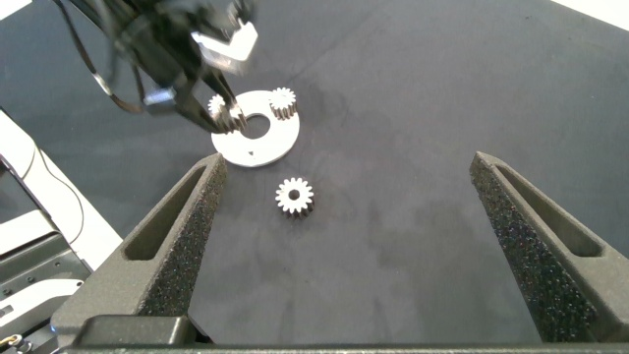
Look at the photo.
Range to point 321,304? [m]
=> 0.394m
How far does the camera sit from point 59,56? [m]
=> 0.599m
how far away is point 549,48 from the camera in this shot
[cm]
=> 53.6cm
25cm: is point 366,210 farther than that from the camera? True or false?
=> true
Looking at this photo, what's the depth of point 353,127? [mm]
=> 494mm
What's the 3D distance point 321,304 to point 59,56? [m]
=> 0.660m
